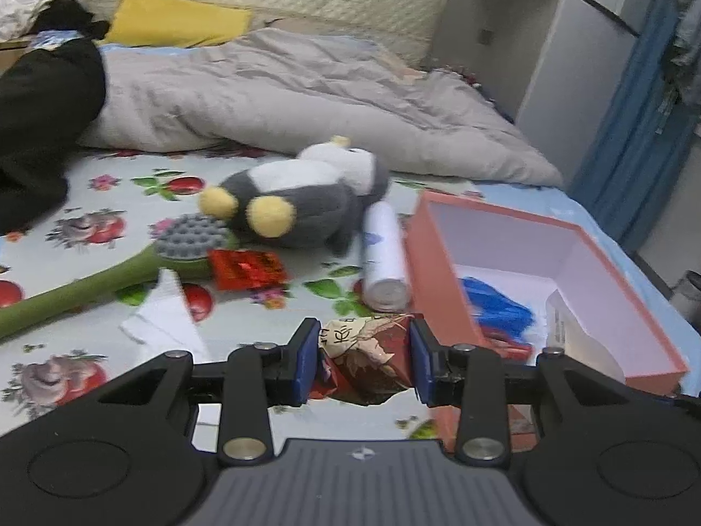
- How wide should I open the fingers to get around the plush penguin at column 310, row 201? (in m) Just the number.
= 0.131
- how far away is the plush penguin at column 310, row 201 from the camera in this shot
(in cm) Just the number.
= 50.1
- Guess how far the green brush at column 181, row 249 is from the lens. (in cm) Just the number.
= 45.3
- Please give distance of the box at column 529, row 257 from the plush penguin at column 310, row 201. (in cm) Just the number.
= 39.6
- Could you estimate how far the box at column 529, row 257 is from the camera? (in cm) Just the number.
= 66.0
